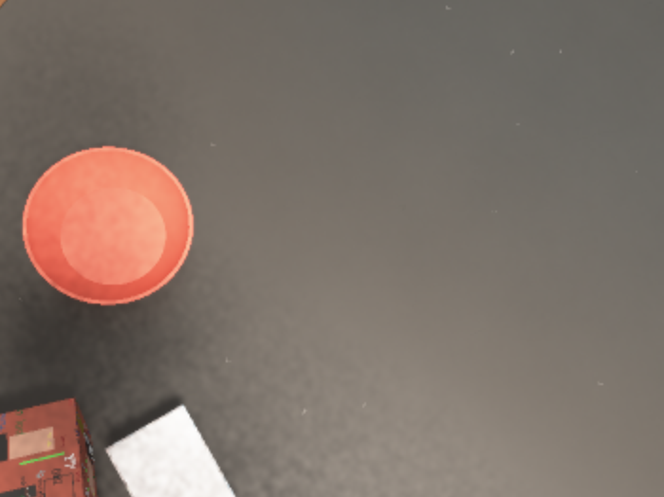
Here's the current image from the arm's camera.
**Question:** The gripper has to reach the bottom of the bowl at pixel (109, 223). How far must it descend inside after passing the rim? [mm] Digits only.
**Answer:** 20

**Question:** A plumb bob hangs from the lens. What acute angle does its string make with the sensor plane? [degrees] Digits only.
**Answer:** 70

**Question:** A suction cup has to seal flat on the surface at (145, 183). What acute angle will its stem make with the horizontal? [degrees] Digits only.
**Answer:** 38

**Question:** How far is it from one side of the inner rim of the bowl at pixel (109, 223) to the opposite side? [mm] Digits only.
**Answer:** 85

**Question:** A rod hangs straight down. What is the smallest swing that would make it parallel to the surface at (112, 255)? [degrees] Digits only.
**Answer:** 90

